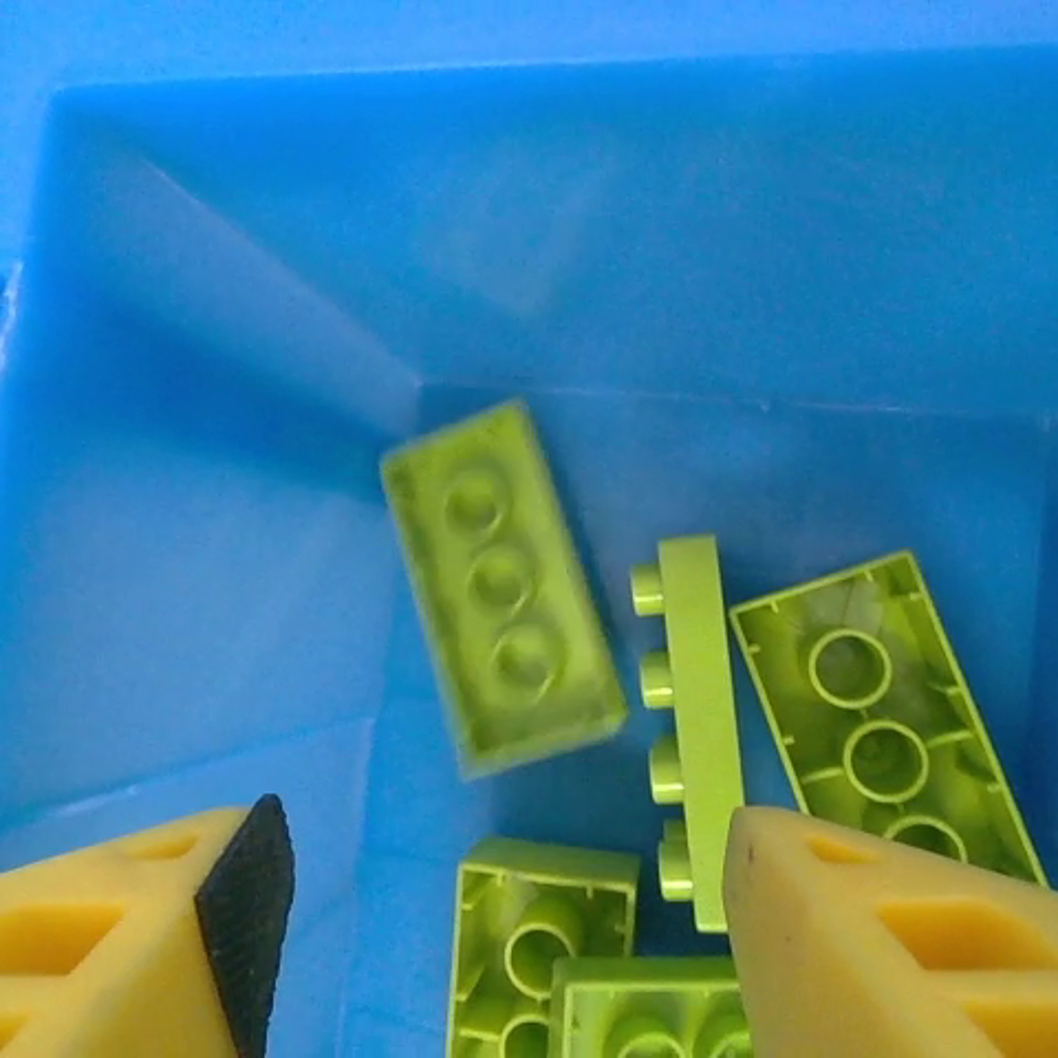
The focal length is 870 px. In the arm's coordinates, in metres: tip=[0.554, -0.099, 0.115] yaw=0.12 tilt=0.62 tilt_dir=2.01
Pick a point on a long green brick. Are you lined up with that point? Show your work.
Long green brick: pixel (693, 765)
Going straight down, the gripper lands at: (591, 759)
Offset right in the picture ≈ 0.021 m
Offset up in the picture ≈ 0.004 m
Picture right, in the arm's axes = (cos(yaw), sin(yaw)) = (cos(0.12), sin(0.12)) = (0.993, 0.120)
Picture up, in the arm's axes = (-sin(yaw), cos(yaw)) = (-0.120, 0.993)
Move = offset right * picture right + offset up * picture up = 0.021 * (0.993, 0.120) + 0.004 * (-0.120, 0.993) = (0.020, 0.006) m
Goal = tip + move = (0.554, -0.099) + (0.020, 0.006) = (0.574, -0.093) m
Distance to move = sqrt(0.020^2 + 0.006^2) = 0.021 m
Lined up (within 0.02 m)? 0.021 >= 0.02, so no
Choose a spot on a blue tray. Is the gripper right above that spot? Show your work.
Blue tray: pixel (832, 307)
Going straight down, the gripper lands at: (591, 759)
Offset right in the picture ≈ 0.042 m
Offset up in the picture ≈ 0.069 m
Picture right, in the arm's axes = (cos(yaw), sin(yaw)) = (cos(0.12), sin(0.12)) = (0.993, 0.120)
Picture up, in the arm's axes = (-sin(yaw), cos(yaw)) = (-0.120, 0.993)
Move = offset right * picture right + offset up * picture up = 0.042 * (0.993, 0.120) + 0.069 * (-0.120, 0.993) = (0.033, 0.074) m
Goal = tip + move = (0.554, -0.099) + (0.033, 0.074) = (0.587, -0.025) m
Distance to move = sqrt(0.033^2 + 0.074^2) = 0.081 m
Lined up (within 0.02 m)? 0.081 >= 0.02, so no
